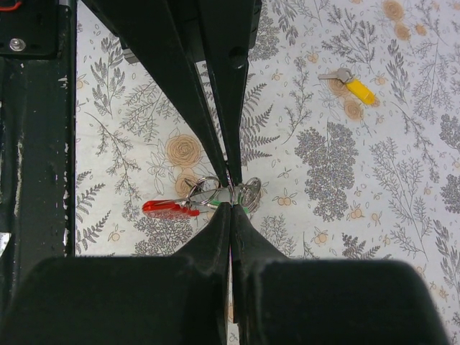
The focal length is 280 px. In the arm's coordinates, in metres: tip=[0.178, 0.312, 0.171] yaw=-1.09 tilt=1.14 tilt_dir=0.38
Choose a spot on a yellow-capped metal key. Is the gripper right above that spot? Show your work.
Yellow-capped metal key: pixel (343, 75)
Where the gripper would land: (200, 229)
Error right in the image: about 0.191 m
Error up in the image: about 0.212 m
Image right, in the arm's axes = (cos(yaw), sin(yaw)) = (cos(-1.09), sin(-1.09)) = (0.462, -0.887)
Image up, in the arm's axes = (-sin(yaw), cos(yaw)) = (0.887, 0.462)
Move = error right * image right + error up * image up = 0.191 * (0.462, -0.887) + 0.212 * (0.887, 0.462) = (0.276, -0.071) m
Target = tip + move = (0.178, 0.312) + (0.276, -0.071) = (0.454, 0.241) m
Length of the move = sqrt(0.276^2 + (-0.071)^2) = 0.285 m
Lined up (within 0.02 m)? 0.285 >= 0.02, so no
